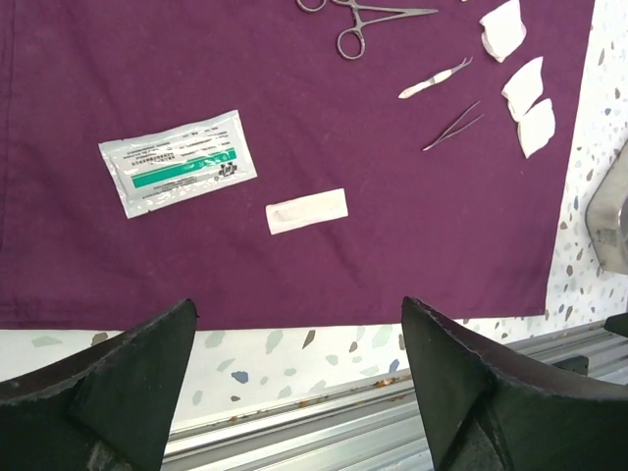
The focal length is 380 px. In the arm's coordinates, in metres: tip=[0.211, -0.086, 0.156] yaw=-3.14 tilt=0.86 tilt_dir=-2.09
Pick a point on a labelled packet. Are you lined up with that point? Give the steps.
Labelled packet: at (162, 169)
Going straight down, the gripper lands at: (204, 251)
Gap right in the image ~ -0.027 m
Gap up in the image ~ 0.056 m
Image right, in the arm's axes = (cos(yaw), sin(yaw)) = (cos(-3.14), sin(-3.14)) = (-1.000, -0.002)
Image up, in the arm's axes = (-sin(yaw), cos(yaw)) = (0.002, -1.000)
Move = gap right * image right + gap up * image up = -0.027 * (-1.000, -0.002) + 0.056 * (0.002, -1.000) = (0.027, -0.056) m
Target = tip + move = (0.211, -0.086) + (0.027, -0.056) = (0.238, -0.142) m
Distance to move = sqrt(0.027**2 + (-0.056)**2) = 0.062 m
Lined up (within 0.02 m)? 0.062 >= 0.02, so no
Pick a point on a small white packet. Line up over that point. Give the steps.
Small white packet: at (522, 90)
Going straight down, the gripper lands at: (204, 251)
Gap right in the image ~ 0.371 m
Gap up in the image ~ 0.161 m
Image right, in the arm's axes = (cos(yaw), sin(yaw)) = (cos(-3.14), sin(-3.14)) = (-1.000, -0.002)
Image up, in the arm's axes = (-sin(yaw), cos(yaw)) = (0.002, -1.000)
Move = gap right * image right + gap up * image up = 0.371 * (-1.000, -0.002) + 0.161 * (0.002, -1.000) = (-0.371, -0.162) m
Target = tip + move = (0.211, -0.086) + (-0.371, -0.162) = (-0.160, -0.248) m
Distance to move = sqrt((-0.371)**2 + (-0.162)**2) = 0.405 m
Lined up to begin with (within 0.02 m)? 0.405 >= 0.02, so no
